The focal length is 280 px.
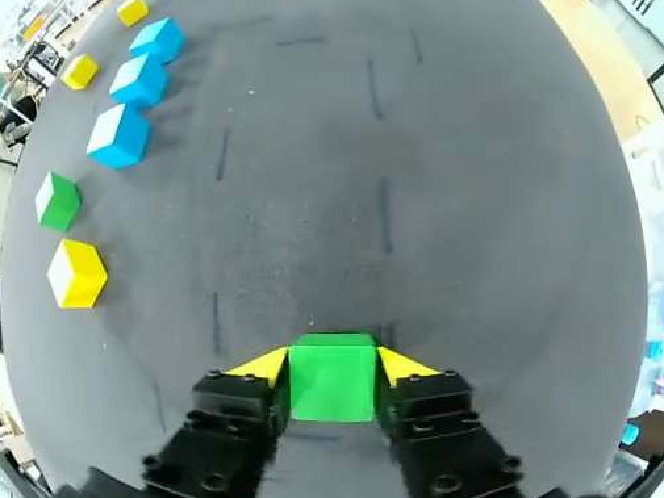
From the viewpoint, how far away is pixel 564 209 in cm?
11.8

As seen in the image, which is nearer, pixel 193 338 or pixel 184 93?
pixel 193 338

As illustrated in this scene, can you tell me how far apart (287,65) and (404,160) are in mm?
97

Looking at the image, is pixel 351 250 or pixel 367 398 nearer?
pixel 367 398

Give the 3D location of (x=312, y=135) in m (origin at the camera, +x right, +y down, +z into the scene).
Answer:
(-0.010, -0.058, 0.134)

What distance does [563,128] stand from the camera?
125 millimetres

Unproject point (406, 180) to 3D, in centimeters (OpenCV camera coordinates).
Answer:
(3.6, -3.3, 12.7)

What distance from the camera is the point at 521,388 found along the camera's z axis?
108 millimetres

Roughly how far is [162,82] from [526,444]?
33.8 centimetres

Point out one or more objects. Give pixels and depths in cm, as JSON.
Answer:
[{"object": "green cube", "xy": [332, 390], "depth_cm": 8.5}]

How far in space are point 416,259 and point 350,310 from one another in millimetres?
38

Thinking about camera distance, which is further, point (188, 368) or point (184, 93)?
point (184, 93)

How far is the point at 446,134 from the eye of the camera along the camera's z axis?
129mm

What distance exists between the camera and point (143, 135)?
0.141 meters

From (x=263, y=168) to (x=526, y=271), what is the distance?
5.69 inches

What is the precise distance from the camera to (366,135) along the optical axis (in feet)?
0.434

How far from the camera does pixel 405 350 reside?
11.7cm

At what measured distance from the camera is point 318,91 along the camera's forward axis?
13.9 centimetres
